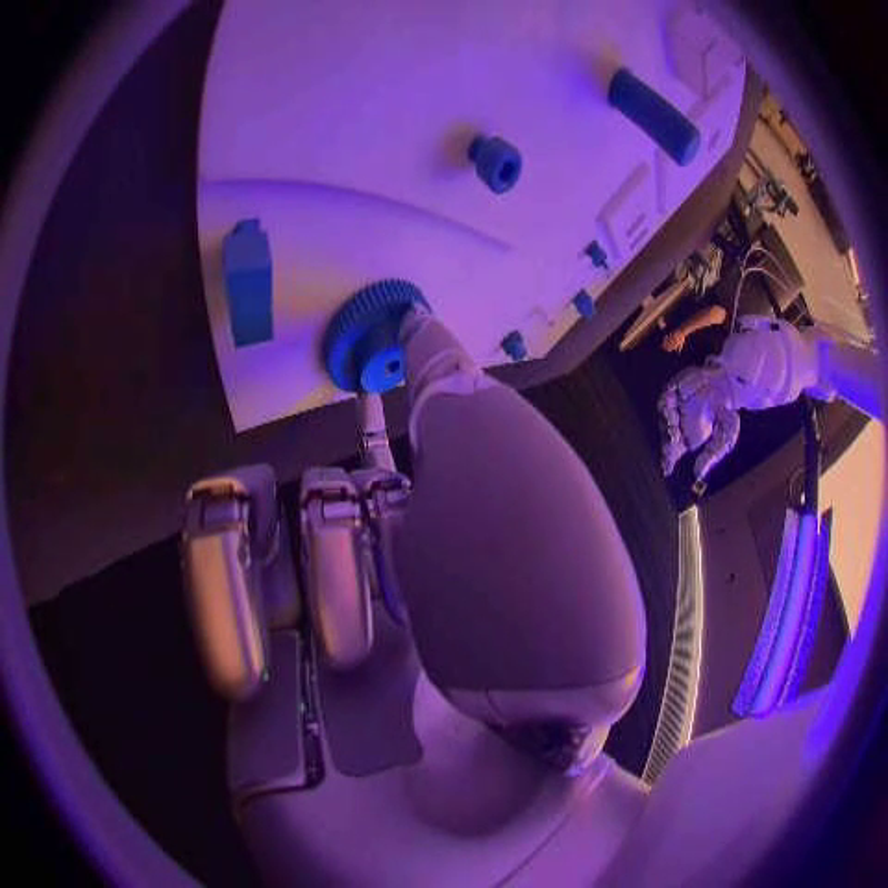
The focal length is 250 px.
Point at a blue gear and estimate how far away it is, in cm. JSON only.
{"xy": [361, 350], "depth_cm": 11.2}
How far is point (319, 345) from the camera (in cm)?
11.1
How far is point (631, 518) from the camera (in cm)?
117.4
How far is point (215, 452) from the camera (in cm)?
12.2
